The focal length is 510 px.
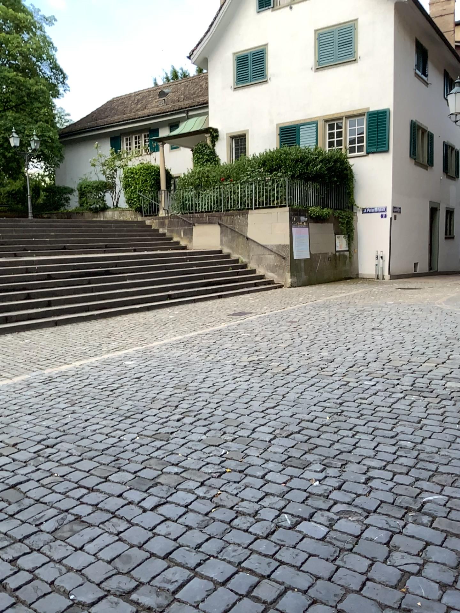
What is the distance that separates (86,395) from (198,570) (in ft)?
9.84

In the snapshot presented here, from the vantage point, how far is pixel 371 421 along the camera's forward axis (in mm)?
3838

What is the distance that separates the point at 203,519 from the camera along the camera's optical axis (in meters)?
2.62

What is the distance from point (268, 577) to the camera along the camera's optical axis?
7.07 ft

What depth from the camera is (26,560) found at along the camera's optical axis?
93.3 inches

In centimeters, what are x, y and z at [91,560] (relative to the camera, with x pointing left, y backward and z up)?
(64, -233, -117)

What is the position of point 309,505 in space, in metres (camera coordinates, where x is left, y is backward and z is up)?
(-0.42, -2.70, -1.07)

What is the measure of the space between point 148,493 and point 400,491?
4.64 ft

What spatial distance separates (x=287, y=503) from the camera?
2.74m

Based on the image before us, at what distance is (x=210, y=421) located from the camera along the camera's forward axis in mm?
4016

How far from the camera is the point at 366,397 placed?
14.4 feet

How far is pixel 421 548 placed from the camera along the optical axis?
7.57 ft

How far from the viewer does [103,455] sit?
138 inches

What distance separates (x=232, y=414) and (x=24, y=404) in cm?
202

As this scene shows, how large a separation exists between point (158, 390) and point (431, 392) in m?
2.51

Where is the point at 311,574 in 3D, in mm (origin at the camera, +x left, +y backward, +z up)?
(-342, -2162, -1148)
